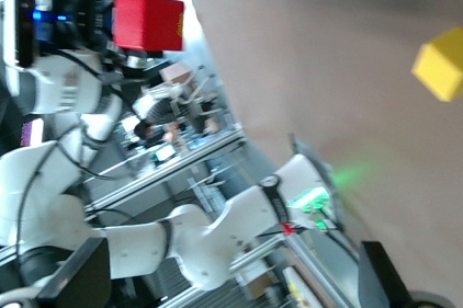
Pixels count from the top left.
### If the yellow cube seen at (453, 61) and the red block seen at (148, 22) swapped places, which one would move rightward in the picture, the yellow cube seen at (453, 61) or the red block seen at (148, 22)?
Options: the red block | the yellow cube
the red block

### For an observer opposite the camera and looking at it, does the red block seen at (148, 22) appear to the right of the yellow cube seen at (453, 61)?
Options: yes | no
yes

